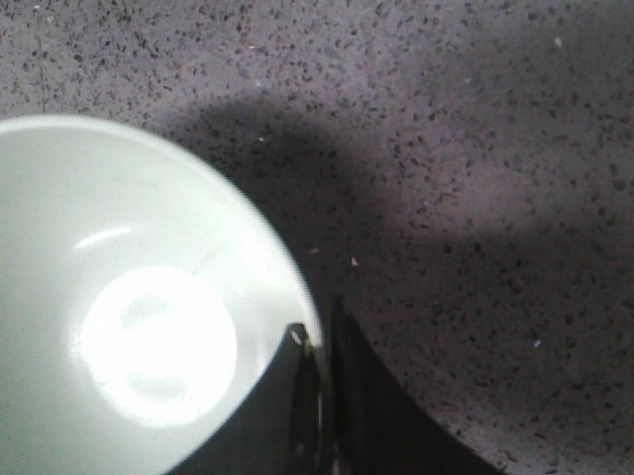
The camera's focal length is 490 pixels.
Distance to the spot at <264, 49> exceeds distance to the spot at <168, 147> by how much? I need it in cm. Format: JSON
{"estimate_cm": 5.7}

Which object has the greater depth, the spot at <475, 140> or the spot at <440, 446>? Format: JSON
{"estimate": "spot at <475, 140>"}

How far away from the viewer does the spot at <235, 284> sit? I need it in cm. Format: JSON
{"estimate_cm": 14.8}

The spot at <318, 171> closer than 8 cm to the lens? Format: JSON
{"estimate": false}

